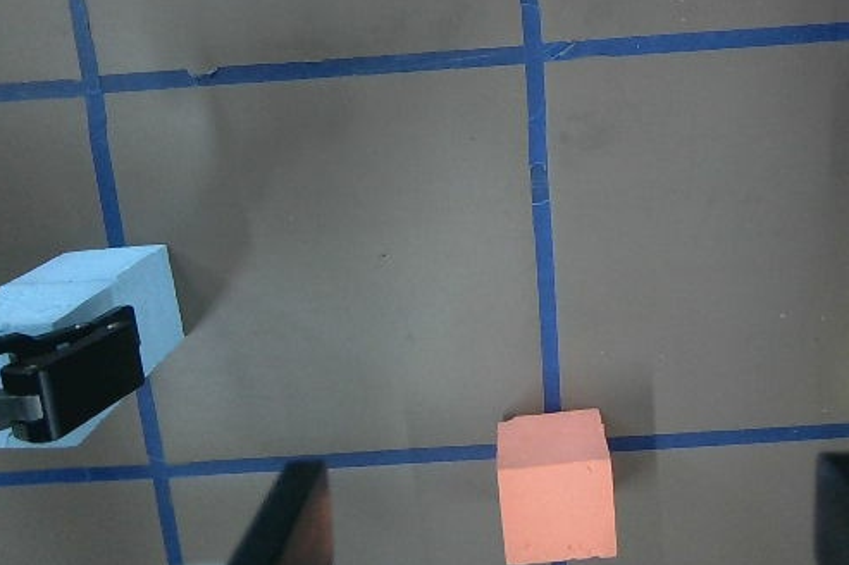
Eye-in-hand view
Depth reading at the block located at (551, 457)?
Answer:
43.3 cm
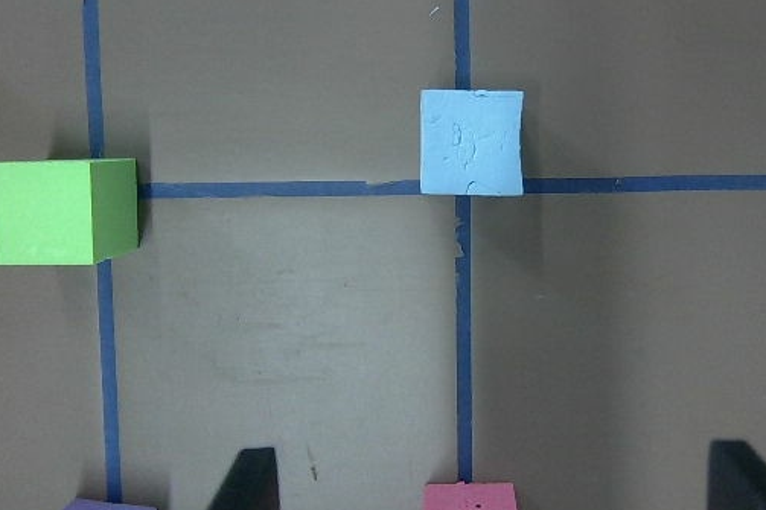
Depth reading at the block located at (58, 212)?
Answer:
40.8 cm
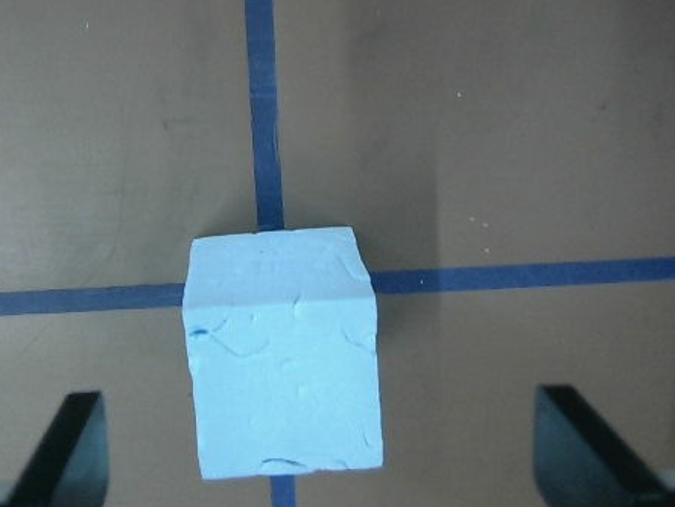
Depth reading at the block?
Answer:
21.4 cm
